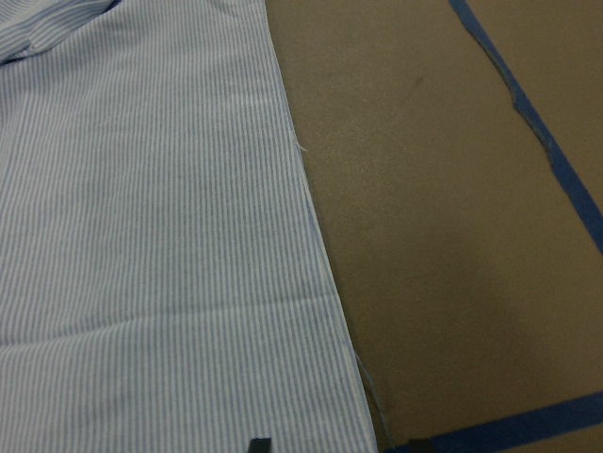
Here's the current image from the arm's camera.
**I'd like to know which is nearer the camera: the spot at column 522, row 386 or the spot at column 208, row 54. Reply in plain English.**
The spot at column 522, row 386 is nearer.

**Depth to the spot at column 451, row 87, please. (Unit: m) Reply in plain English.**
It's about 0.239 metres away.

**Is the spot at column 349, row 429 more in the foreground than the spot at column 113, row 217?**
yep

